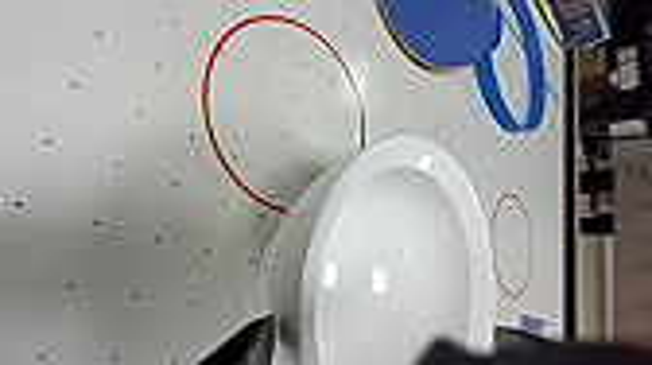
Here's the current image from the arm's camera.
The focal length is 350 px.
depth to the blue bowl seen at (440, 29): 330 mm
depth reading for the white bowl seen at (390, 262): 225 mm
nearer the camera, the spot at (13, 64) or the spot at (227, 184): the spot at (13, 64)
